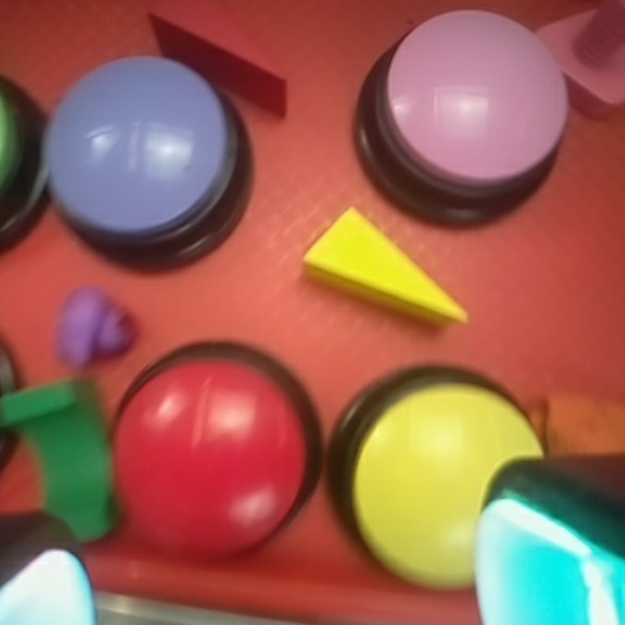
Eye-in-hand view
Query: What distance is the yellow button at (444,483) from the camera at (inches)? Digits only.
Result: 7.2
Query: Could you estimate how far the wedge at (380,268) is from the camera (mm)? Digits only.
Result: 198
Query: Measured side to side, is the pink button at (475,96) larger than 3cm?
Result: Yes.
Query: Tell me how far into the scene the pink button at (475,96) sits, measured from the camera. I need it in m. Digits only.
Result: 0.196
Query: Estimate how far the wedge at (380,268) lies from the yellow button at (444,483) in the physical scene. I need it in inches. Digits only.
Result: 3.2
